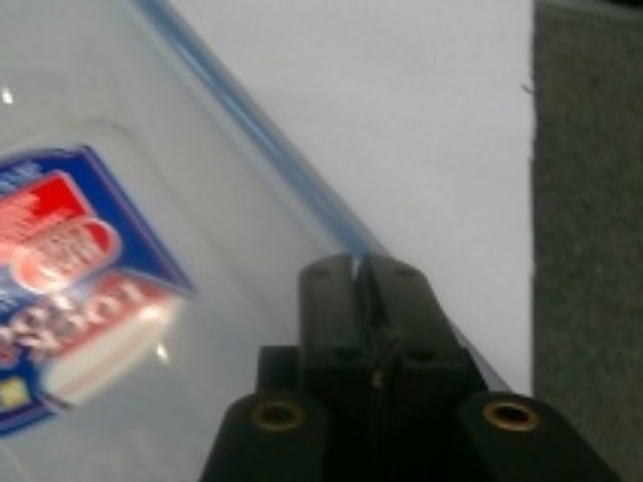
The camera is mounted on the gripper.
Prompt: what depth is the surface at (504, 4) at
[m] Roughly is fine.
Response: 0.29 metres

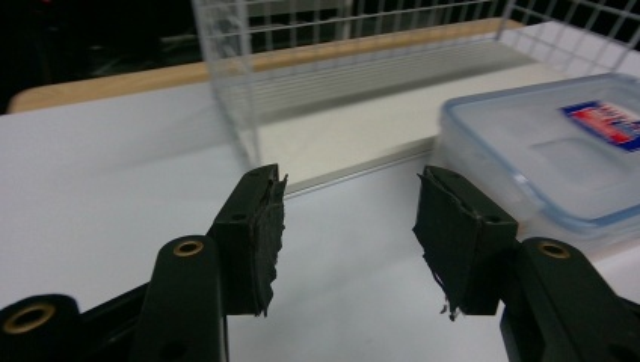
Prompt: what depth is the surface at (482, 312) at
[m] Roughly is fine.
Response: 0.08 metres

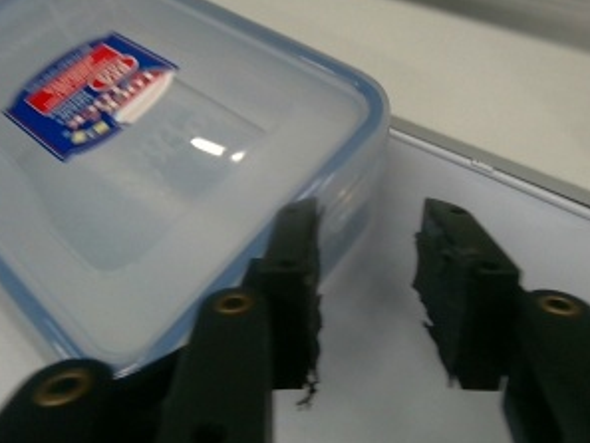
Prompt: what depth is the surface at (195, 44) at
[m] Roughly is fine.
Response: 0.16 metres

